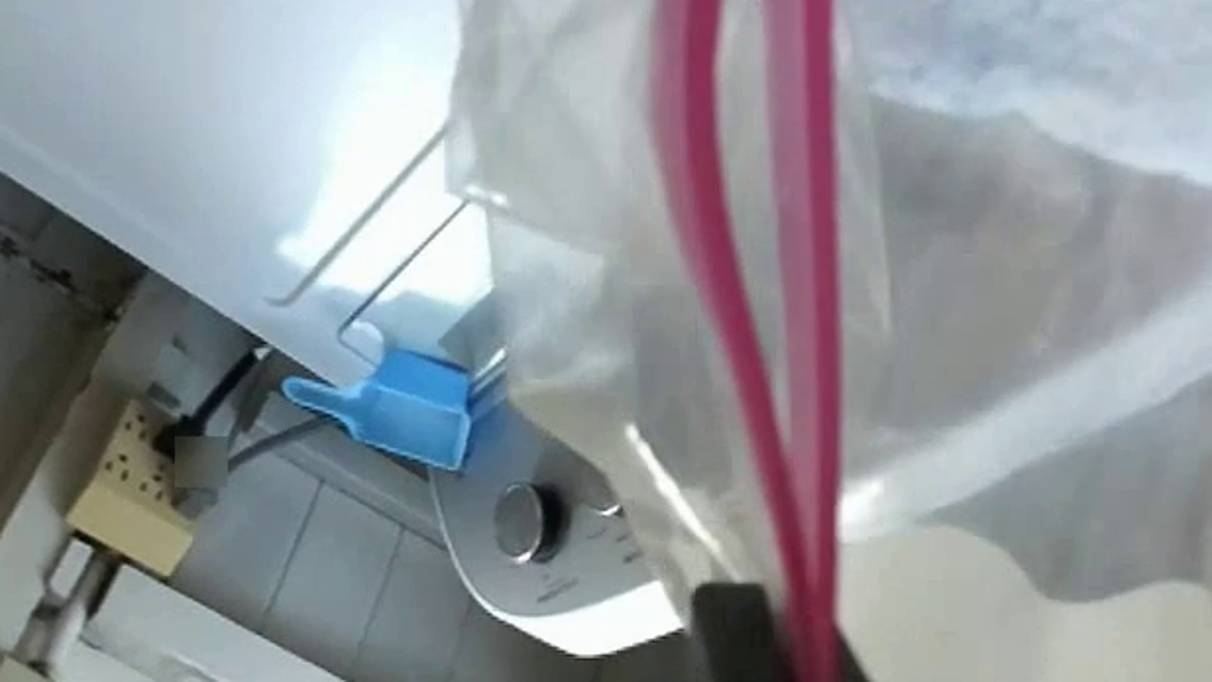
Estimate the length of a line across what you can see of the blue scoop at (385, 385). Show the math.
Real size ≈ 6.8 cm
Endpoints: (366, 445), (398, 348)
Size in the image = √((398 - 366)² + (445 - 348)²) = 102 px
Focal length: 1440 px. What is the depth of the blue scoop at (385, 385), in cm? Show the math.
Distance from the camera = focal length · real size / size in the image = 1440 · 6.8 / 102 = 96.0 cm
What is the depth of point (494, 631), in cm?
123.3
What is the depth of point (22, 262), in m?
1.133
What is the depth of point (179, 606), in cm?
104.2
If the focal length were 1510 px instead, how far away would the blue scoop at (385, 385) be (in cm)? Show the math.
Distance from the camera = focal length · real size / size in the image = 1510 · 6.8 / 102 = 100.7 cm
